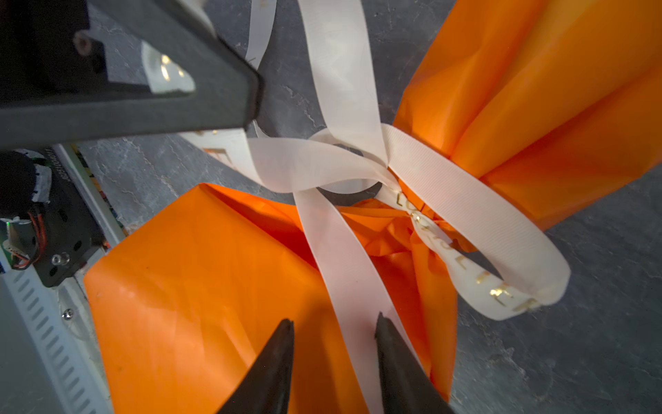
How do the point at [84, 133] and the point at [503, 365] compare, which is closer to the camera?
The point at [84, 133]
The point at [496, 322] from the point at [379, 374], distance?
0.127m
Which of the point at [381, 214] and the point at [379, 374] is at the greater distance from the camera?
The point at [381, 214]
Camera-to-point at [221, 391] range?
0.092m
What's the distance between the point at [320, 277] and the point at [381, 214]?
0.046m
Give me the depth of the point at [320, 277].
0.108m
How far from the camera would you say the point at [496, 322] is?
0.164m
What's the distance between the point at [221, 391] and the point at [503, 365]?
0.180m
